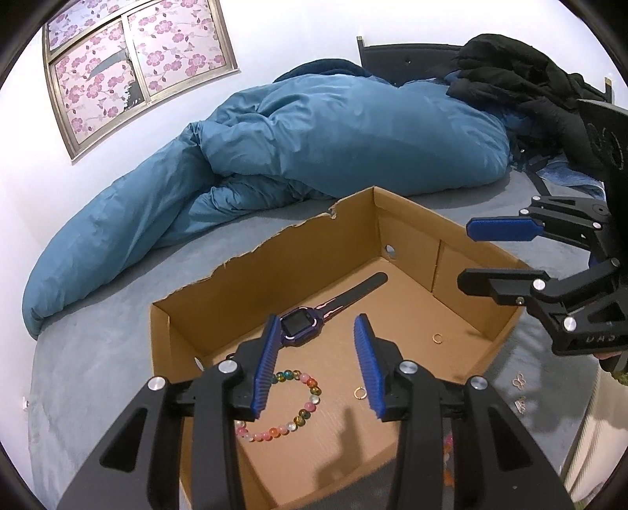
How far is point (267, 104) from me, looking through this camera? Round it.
0.42 m
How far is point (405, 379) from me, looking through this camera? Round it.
0.07 m
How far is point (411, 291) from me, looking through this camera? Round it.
0.29 m
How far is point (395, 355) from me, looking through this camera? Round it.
0.09 m
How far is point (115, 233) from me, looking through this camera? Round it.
0.39 m
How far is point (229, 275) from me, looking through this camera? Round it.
0.24 m
